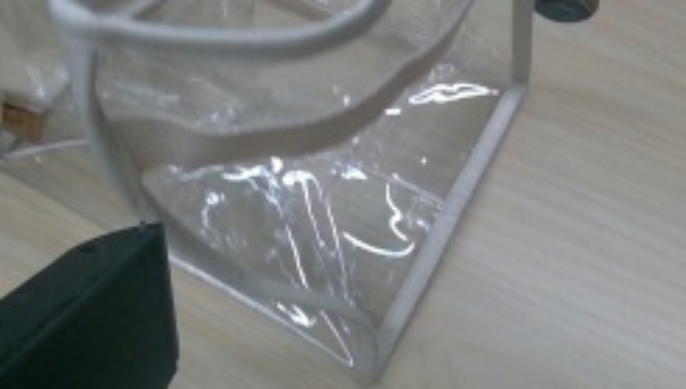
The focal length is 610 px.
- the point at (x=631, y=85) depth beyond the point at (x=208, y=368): 7 cm
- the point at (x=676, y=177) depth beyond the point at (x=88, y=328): 25 cm
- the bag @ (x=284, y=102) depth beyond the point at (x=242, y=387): 8 cm
